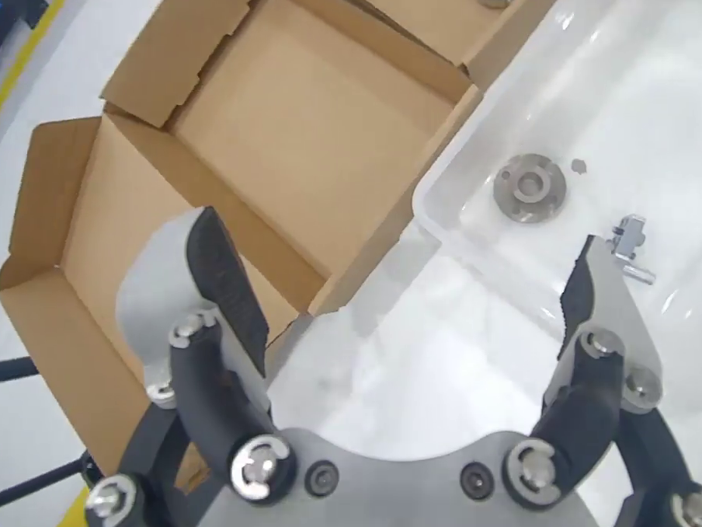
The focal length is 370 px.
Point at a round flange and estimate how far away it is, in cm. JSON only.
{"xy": [530, 183], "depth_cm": 28.5}
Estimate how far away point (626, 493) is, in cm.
26.4
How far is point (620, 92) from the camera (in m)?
0.29
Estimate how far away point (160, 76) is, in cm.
36.9
